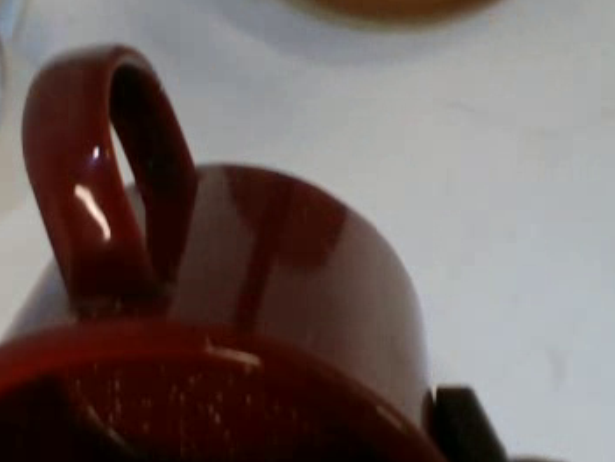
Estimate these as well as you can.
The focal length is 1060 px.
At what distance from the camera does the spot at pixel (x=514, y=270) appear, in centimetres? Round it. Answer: around 40 centimetres
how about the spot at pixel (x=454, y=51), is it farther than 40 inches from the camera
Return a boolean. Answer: false
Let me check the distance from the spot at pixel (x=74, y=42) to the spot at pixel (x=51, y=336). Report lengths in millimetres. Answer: around 322 millimetres
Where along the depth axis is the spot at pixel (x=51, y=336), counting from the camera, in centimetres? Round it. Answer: around 12 centimetres
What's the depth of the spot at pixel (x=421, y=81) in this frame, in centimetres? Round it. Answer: around 41 centimetres
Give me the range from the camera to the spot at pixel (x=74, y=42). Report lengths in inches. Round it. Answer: around 17 inches
